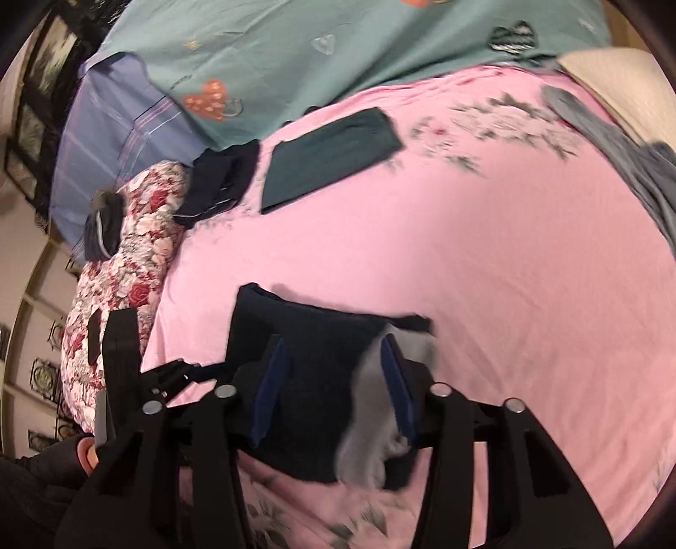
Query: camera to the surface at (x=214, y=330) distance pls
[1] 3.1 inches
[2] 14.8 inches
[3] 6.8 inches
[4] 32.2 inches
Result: 2
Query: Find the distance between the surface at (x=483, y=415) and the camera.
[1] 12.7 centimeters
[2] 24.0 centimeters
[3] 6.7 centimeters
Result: 3
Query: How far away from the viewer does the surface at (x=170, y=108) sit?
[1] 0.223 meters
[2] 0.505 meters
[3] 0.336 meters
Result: 2
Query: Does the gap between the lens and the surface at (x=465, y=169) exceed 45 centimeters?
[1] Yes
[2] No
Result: 2
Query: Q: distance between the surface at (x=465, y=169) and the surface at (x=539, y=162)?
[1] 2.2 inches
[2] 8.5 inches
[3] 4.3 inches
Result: 3
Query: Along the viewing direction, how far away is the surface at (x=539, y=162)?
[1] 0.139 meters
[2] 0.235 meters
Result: 2
